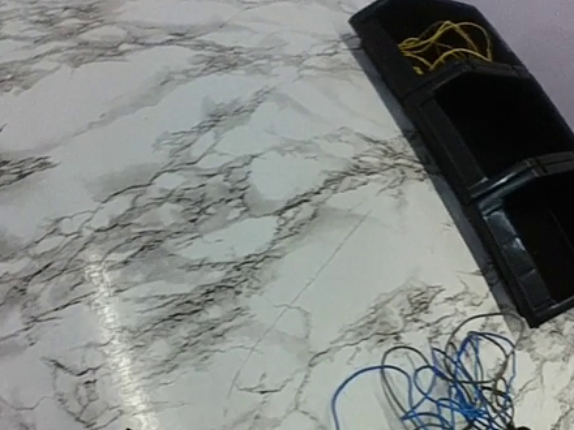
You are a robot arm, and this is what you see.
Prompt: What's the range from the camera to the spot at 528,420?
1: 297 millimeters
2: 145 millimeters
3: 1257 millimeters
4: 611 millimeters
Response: 1

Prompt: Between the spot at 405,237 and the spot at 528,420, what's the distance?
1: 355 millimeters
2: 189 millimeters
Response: 2

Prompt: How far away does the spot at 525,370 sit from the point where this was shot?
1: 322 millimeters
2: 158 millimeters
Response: 1

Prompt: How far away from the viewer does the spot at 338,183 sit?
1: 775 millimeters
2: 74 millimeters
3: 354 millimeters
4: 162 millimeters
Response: 3

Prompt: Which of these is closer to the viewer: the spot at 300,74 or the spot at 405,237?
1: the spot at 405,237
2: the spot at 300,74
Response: 1

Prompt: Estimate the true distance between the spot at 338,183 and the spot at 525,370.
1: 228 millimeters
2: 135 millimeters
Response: 1

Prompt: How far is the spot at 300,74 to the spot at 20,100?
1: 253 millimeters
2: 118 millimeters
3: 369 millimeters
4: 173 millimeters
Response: 1

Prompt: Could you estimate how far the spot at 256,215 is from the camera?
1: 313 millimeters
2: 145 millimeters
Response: 1

